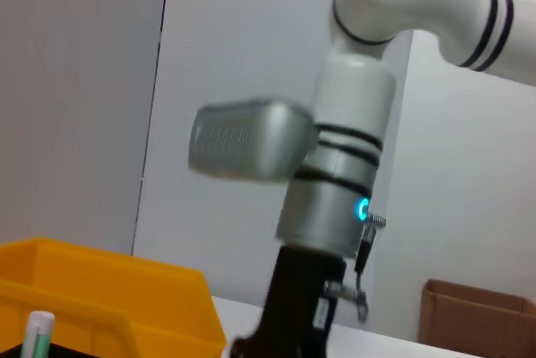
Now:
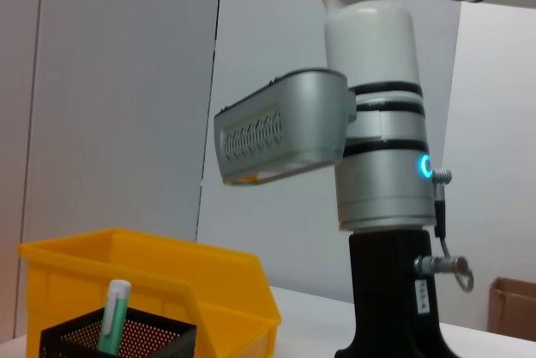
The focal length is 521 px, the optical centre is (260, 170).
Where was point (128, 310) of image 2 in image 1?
[51, 346]
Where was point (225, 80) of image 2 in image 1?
[171, 75]
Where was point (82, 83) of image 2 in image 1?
[8, 72]
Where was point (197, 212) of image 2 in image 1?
[136, 216]
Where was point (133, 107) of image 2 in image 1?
[67, 101]
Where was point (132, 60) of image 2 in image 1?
[67, 49]
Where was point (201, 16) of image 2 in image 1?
[147, 5]
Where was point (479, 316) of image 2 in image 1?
[412, 317]
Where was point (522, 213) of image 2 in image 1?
[455, 217]
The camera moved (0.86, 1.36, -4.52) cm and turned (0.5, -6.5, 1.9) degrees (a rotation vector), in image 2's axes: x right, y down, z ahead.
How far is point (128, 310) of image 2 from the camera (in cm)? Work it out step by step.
Same point in image 1: (51, 346)
Lens distortion: small
Without the rotation = (51, 346) rotated by (-0.5, 6.5, -1.9) degrees = (122, 350)
Shift in y = 350 - 310 = 40 px
Pixels from centre = 350 - 170 = 180 px
Depth = (focal length * move down - pixels from centre * move ahead) / shift = (521 * 1.36 - 180 * (-4.52)) / 40 = (708.56 - (-813.6)) / 40 = 1522.16 / 40 = 38.1 cm
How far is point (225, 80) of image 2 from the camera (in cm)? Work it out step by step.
Same point in image 1: (171, 75)
Lens distortion: small
Without the rotation = (171, 75) rotated by (-0.5, 6.5, -1.9) degrees = (228, 83)
Shift in x = 228 - 225 = 3 px, too small to triangulate
Depth: about 92.6 cm
